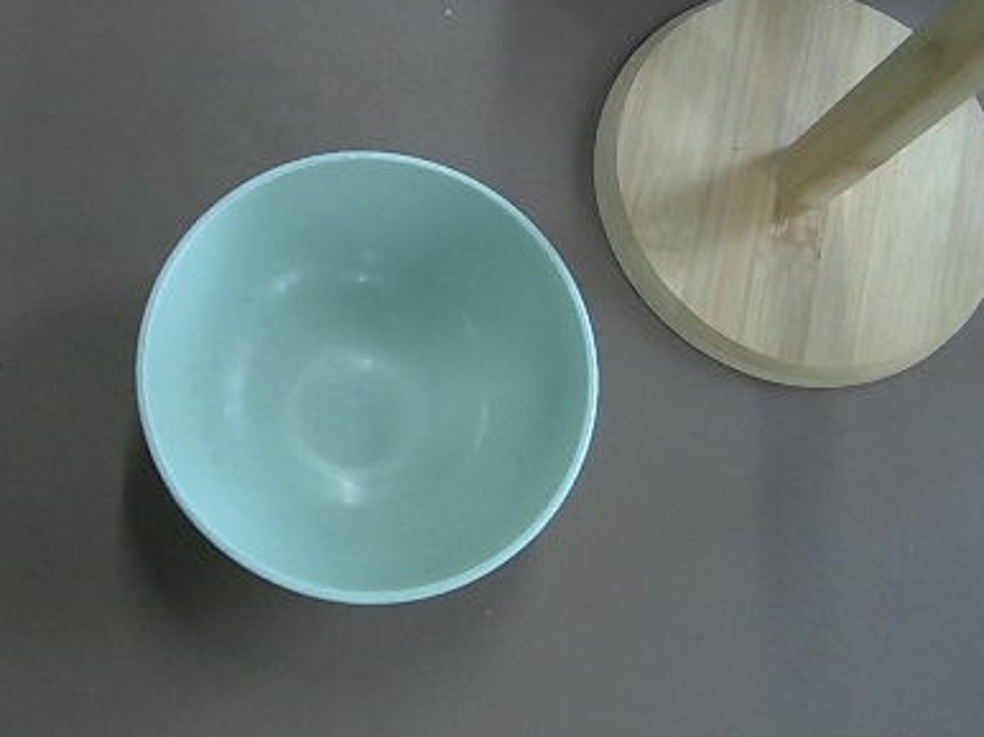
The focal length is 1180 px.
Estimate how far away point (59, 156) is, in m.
0.412
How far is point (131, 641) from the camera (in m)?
0.372
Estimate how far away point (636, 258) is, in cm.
41.1
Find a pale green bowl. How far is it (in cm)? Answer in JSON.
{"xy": [368, 355], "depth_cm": 38.9}
